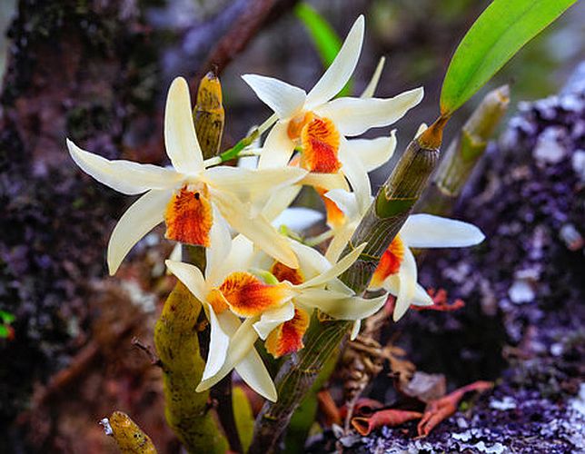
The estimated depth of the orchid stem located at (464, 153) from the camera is 31.3 cm.
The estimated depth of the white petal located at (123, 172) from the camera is 23.4 cm.
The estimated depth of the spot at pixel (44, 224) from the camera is 36.5 cm.
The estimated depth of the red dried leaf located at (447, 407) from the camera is 29.4 cm.
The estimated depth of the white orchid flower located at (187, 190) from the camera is 23.9 cm.
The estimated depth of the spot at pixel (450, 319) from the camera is 37.2 cm.
